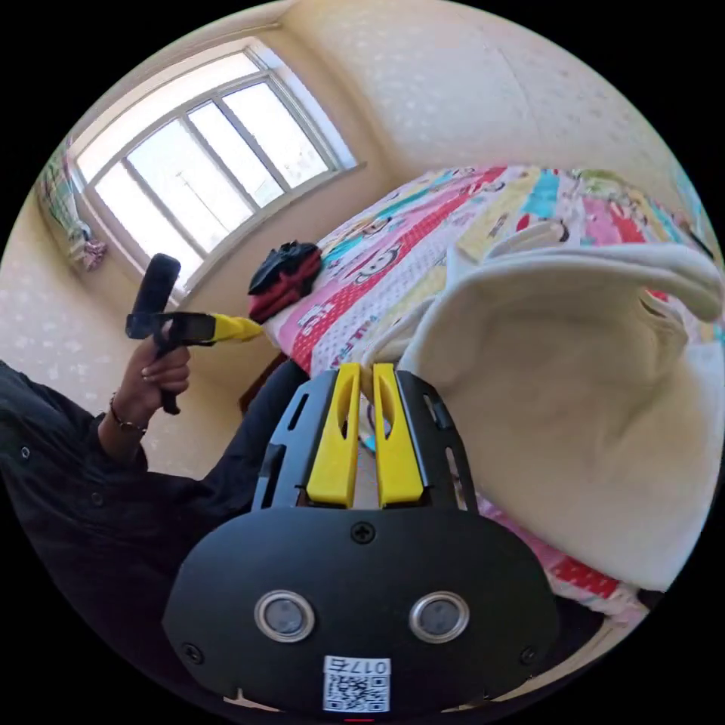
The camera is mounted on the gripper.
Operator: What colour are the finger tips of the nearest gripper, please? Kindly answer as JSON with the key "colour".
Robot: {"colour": "yellow"}
Operator: Which sits closer to the camera, the spot at <311, 202> or the bed at <393, 264>, in this frame?
Robot: The bed at <393, 264>
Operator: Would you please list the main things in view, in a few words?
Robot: Window, curtain, bed, cream fabric item, dark bundle, person, two grippers
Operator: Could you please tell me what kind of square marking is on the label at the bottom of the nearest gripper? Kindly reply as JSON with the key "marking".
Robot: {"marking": "QR code"}
